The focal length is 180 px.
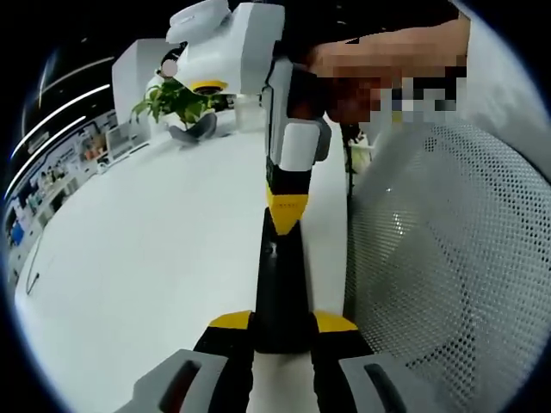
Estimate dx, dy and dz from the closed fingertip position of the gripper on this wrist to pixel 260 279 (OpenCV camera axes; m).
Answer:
(-0.017, -0.005, 0.013)

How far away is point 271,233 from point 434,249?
139mm

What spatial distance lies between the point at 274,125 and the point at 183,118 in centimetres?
61.7

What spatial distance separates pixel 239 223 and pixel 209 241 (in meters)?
0.04

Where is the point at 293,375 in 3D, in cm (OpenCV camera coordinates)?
(0.5, 10.2, 8.8)

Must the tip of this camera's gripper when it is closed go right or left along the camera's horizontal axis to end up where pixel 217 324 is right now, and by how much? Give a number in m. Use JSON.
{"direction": "left", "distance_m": 0.034}

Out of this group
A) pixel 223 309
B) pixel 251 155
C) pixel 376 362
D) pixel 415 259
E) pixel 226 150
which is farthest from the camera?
pixel 226 150

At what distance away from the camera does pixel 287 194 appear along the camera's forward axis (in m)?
0.12

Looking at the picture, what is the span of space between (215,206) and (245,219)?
0.05m

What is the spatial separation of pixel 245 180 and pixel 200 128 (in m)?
0.42

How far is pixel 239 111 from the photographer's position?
1.613 feet

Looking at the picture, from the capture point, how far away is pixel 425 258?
9.8 cm

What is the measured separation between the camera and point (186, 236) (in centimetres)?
19.0

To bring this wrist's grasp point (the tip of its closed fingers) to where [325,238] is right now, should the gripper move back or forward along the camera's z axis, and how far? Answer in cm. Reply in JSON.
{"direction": "forward", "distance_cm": 6.0}

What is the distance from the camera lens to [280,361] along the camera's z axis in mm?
97

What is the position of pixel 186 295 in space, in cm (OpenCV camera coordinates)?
(-8.7, 6.6, 13.5)

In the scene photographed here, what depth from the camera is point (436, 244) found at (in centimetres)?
9.4

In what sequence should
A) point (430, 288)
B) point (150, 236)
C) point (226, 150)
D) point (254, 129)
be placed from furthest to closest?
point (254, 129) → point (226, 150) → point (150, 236) → point (430, 288)

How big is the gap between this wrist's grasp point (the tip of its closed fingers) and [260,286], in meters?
0.02

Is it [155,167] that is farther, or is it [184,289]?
[155,167]

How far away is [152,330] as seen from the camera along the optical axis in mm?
103

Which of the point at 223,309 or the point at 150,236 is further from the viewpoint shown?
the point at 150,236

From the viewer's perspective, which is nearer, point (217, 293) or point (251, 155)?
point (217, 293)

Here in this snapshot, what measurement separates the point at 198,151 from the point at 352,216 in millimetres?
424

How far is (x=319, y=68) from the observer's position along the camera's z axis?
7.9 centimetres

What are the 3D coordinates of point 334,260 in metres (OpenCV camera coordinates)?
(0.046, 0.036, 0.162)

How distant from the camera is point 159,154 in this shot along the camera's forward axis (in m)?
0.47
